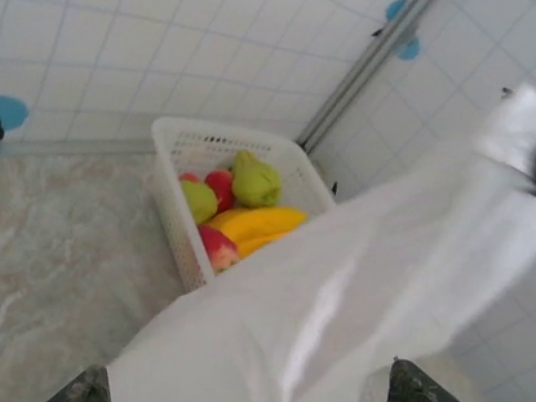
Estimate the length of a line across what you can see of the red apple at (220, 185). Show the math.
True size ≈ 5.7 cm
Edge pixels: (215, 171), (230, 207)
Size in pixels = √((230 - 215)² + (207 - 171)²) = 39 px
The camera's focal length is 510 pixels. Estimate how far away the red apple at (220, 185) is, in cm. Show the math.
Distance from the camera = focal length · true size / size in pixels = 510 · 5.7 / 39 = 74.5 cm
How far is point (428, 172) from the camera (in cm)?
24.2
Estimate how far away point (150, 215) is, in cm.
69.4
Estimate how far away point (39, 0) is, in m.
0.547
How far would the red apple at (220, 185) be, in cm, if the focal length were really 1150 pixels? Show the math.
Distance from the camera = focal length · true size / size in pixels = 1150 · 5.7 / 39 = 168.1 cm
